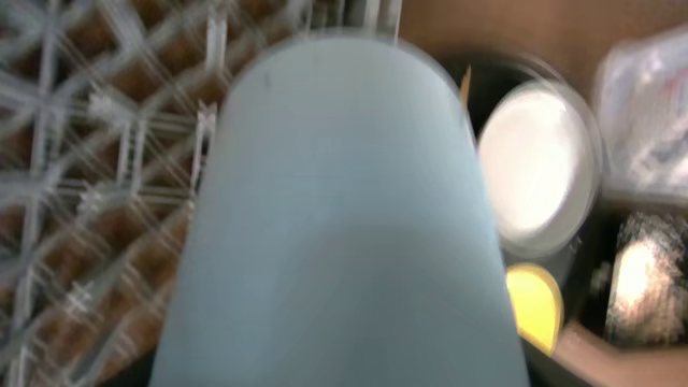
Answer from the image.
Query: Is the spot at pixel x=601, y=194 nearer than 80 cm to the camera or not?
Result: Yep.
Query: Along the viewing direction, how far away is the spot at pixel x=533, y=243? Reply in plain English.
Result: It's about 39.8 cm away.
Query: Quick one: the spot at pixel x=108, y=284 nearer the lens than the spot at pixel x=556, y=328?
Result: Yep.
